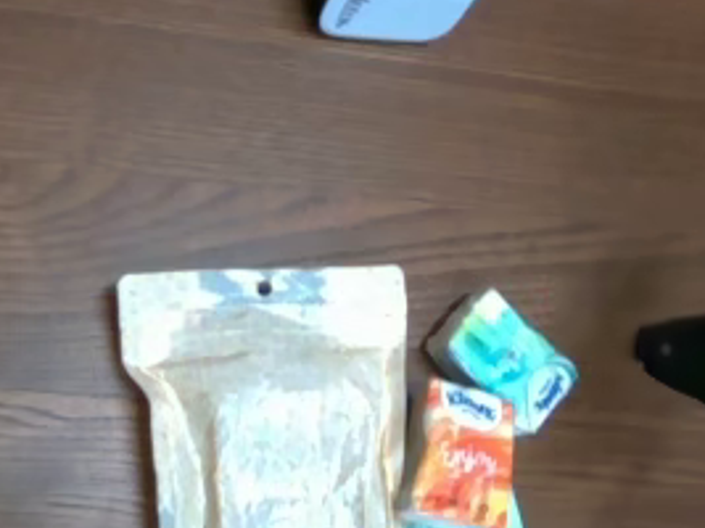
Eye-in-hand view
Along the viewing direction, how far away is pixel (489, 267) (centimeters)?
about 54.4 cm
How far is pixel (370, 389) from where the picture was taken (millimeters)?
about 458 mm
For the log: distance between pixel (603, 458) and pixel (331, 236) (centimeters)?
about 21.6 cm
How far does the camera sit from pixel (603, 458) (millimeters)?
about 544 mm
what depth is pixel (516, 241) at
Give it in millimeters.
about 556 mm
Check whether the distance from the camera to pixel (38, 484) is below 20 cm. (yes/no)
no
